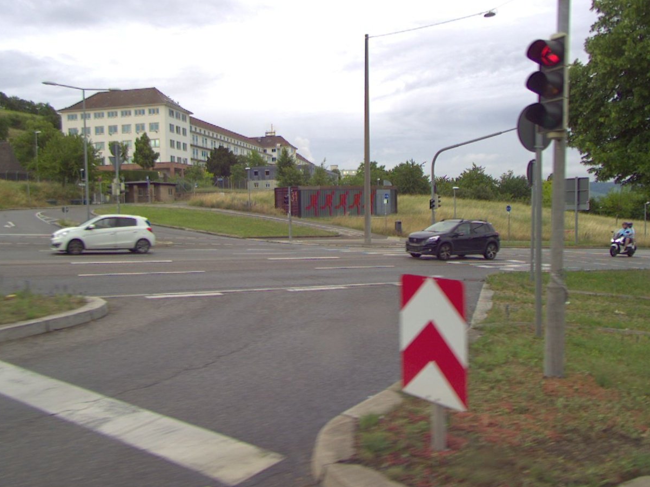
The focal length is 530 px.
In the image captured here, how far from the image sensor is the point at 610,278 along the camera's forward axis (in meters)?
13.1

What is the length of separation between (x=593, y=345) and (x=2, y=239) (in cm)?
2323

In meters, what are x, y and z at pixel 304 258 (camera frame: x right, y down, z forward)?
(-0.69, 0.46, 17.05)

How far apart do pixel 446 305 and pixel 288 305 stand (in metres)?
5.81

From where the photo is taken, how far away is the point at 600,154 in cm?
1479

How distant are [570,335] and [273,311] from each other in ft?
13.4

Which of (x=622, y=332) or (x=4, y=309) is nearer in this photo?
(x=4, y=309)

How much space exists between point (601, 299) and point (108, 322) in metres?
8.80

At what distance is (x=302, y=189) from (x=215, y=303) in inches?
1668

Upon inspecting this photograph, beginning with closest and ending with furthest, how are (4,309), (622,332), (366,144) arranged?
(4,309)
(622,332)
(366,144)

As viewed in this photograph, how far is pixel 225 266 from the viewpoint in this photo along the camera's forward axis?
13.8 metres

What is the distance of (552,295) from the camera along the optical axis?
5098 millimetres

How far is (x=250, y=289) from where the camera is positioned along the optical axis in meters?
10.4

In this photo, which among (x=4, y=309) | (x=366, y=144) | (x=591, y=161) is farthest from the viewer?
(x=366, y=144)

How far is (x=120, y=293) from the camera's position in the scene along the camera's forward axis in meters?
9.28

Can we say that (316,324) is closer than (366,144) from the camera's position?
Yes

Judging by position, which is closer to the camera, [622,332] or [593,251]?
[622,332]

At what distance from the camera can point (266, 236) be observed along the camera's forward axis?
3185cm

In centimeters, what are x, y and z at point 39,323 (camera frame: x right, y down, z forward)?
(-362, 98, 649)

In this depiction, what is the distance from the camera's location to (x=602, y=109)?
50.5ft

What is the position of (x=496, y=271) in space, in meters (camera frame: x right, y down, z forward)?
(4.25, 0.66, 13.70)

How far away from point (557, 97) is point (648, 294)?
336 inches

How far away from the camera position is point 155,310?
781 centimetres
